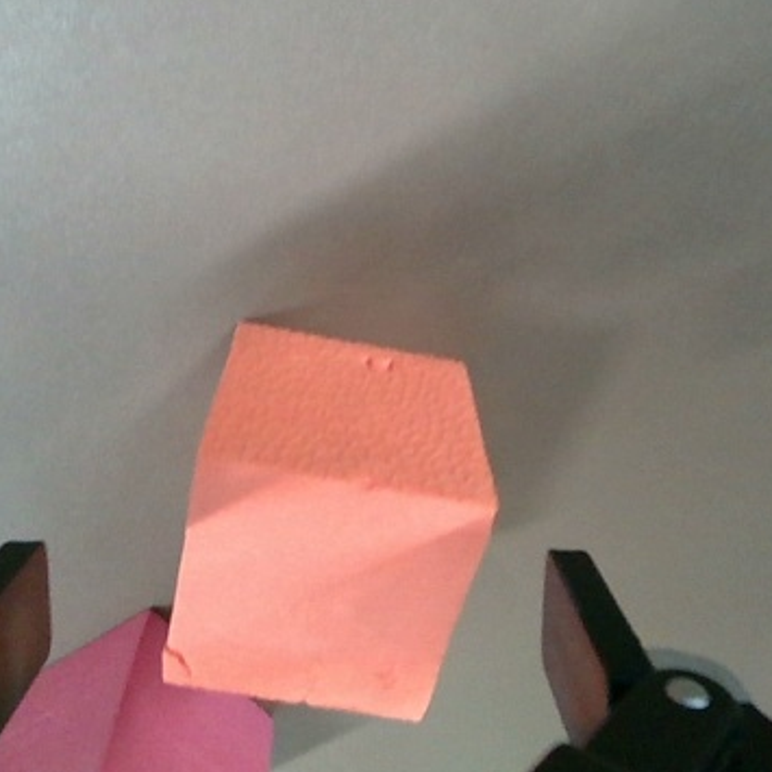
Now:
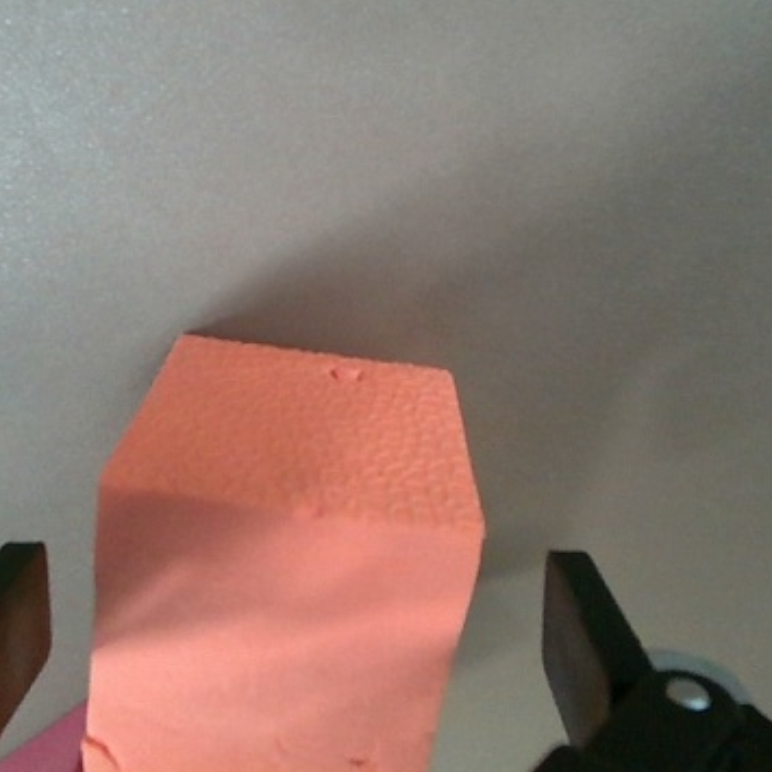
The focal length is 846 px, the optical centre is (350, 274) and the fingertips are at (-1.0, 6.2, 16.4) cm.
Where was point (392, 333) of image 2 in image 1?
[415, 323]
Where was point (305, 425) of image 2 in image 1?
[351, 410]
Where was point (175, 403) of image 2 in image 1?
[245, 387]
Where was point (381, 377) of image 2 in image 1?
[408, 367]
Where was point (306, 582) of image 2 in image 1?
[354, 538]
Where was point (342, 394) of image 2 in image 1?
[378, 383]
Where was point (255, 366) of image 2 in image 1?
[304, 354]
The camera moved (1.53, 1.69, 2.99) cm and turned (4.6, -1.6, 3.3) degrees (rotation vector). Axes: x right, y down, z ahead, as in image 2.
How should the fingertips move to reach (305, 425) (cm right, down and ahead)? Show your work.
Match in image 1: (351, 410)
Lens distortion: small
Without the rotation = (351, 410) rotated by (-4.6, 1.6, -3.3) degrees = (385, 480)
Disparity in x = 385 - 305 = 80 px
Pixels from centre = 385 - 350 = 35 px
Depth = (focal length · move right - pixels from centre · move ahead) / disparity = (846 · 1.53 - 35 · 2.99) / 80 = (1294.38 - 104.65) / 80 = 1189.73 / 80 = 14.9 cm
Right of the camera = (x - centre x) · depth / focal length = (305 - 350) · 14.9 / 846 = -0.8 cm
Down from the camera = (y - centre y) · depth / focal length = (425 - 274) · 14.9 / 846 = 2.7 cm
Offset = (right, down, depth) - fingertips = (-0.8, 2.7, 14.9) - (-1.0, 6.2, 16.4) = (0.2, -3.5, -1.5) cm
Would the fingertips close on that exact spot? no
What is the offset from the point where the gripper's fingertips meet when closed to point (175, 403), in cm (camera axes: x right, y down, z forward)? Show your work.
Match in image 1: (245, 387)
Lens distortion: small
Without the rotation = (245, 387) rotated by (-4.6, 1.6, -3.3) degrees = (276, 462)
Disparity in x = 276 - 175 = 101 px
Pixels from centre = 276 - 350 = -74 px
Depth = (focal length · move right - pixels from centre · move ahead) / disparity = (846 · 1.53 - (-74) · 2.99) / 101 = (1294.38 - (-221.26)) / 101 = 1515.64 / 101 = 15.0 cm
Right of the camera = (x - centre x) · depth / focal length = (175 - 350) · 15.0 / 846 = -3.1 cm
Down from the camera = (y - centre y) · depth / focal length = (403 - 274) · 15.0 / 846 = 2.3 cm
Offset = (right, down, depth) - fingertips = (-3.1, 2.3, 15.0) - (-1.0, 6.2, 16.4) = (-2.1, -3.9, -1.4) cm
Would the fingertips close on that exact spot? no
